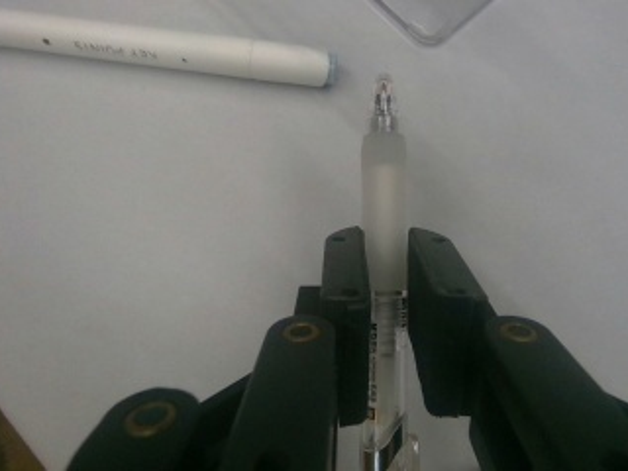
which is nearer, the pen near x=383, y=187 or the surface at x=621, y=118
Reply in plain English. The pen near x=383, y=187, I think.
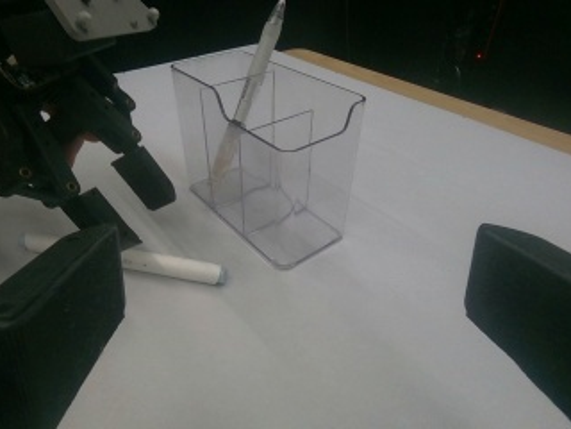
which is nearer, the surface at x=386, y=245 or the holder near x=295, y=179
Reply in plain English. The holder near x=295, y=179, I think.
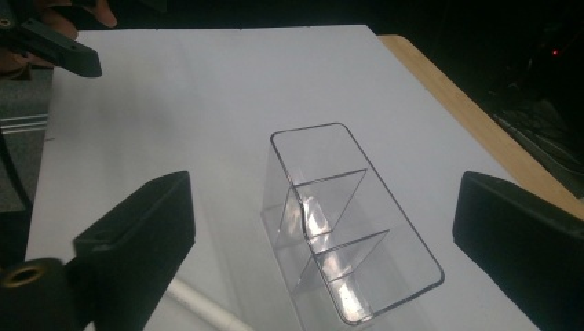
which is nearer, the organizer near x=351, y=228 or the surface at x=372, y=195
Reply in plain English. The surface at x=372, y=195, I think.
